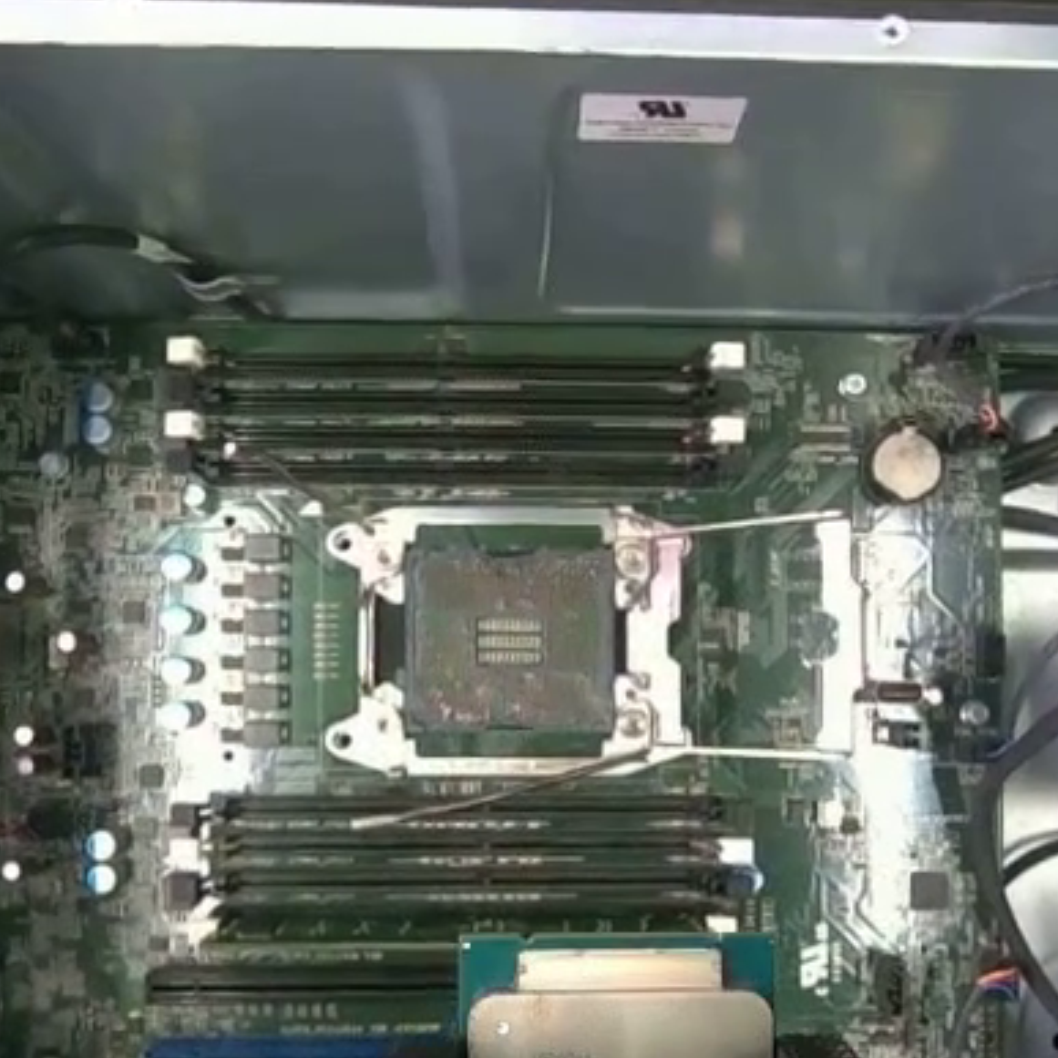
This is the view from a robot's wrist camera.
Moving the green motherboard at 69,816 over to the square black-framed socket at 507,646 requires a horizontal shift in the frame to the right.
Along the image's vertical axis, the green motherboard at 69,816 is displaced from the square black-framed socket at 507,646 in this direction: down.
